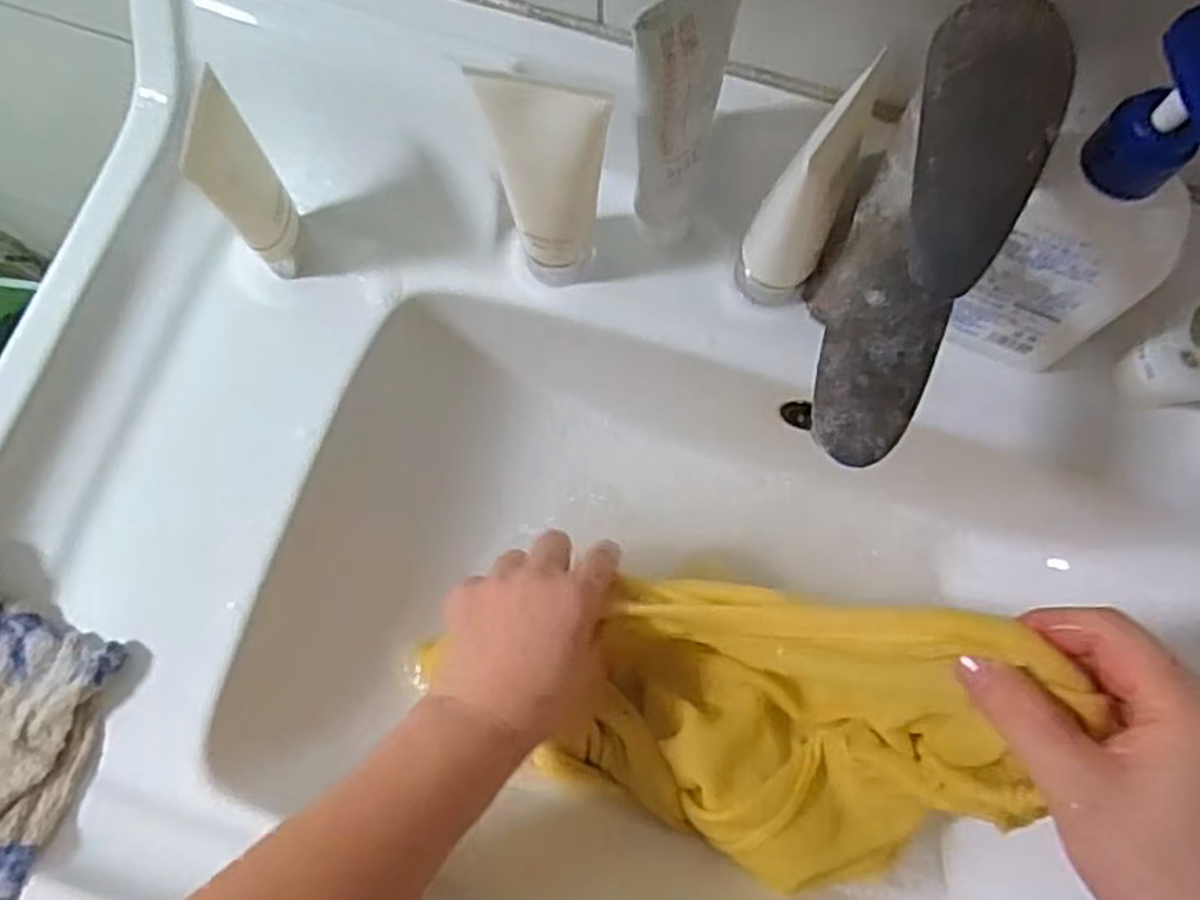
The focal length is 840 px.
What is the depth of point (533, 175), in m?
0.38
